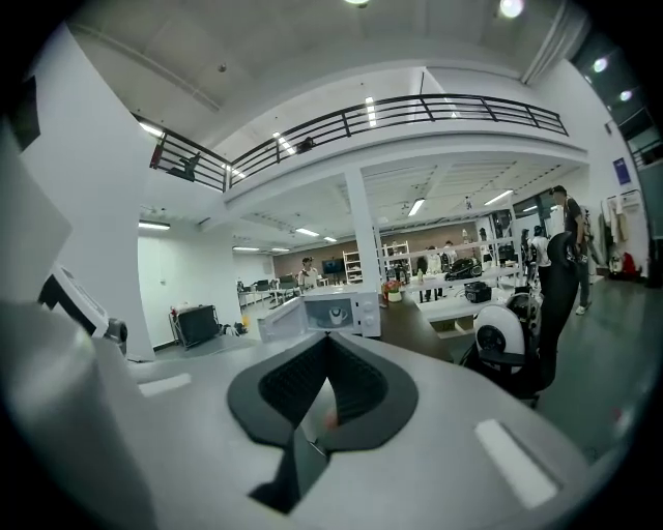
Prompt: What's the 3D distance the cup at (337,314) to the spot at pixel (318,162)?
Response: 1.95 meters.

Prompt: Q: distance between the spot at pixel (392,282) and the spot at pixel (418,184)?
Response: 2.62 meters.

Prompt: From this vantage point, how far off is the cup at (337,314)?
Response: 0.84 meters.

Prompt: Which has the larger depth value, the spot at pixel (392,282) or the spot at pixel (318,162)?
Response: The spot at pixel (318,162).

Prompt: which is nearer, the spot at pixel (221,241) or the spot at pixel (418,184)
Response: The spot at pixel (418,184).

Prompt: What distance is the spot at pixel (197,201) from the camera at?
Response: 2.02 meters.

